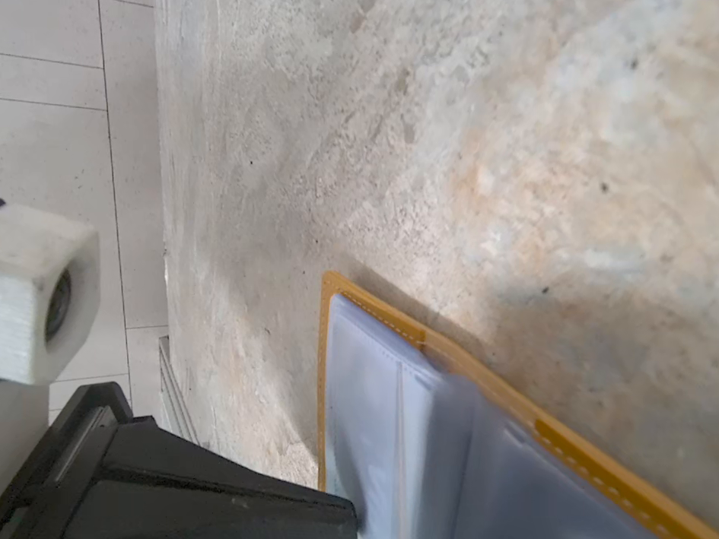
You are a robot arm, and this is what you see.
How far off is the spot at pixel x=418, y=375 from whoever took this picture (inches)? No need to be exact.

Approximately 5in.

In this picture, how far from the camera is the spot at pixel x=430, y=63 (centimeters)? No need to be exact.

About 14cm from the camera.

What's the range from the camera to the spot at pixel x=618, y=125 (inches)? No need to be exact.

Close to 4in.

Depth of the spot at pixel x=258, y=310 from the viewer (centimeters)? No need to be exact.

The depth is 29cm.

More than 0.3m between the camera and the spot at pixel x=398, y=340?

No

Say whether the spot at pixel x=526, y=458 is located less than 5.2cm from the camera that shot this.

No

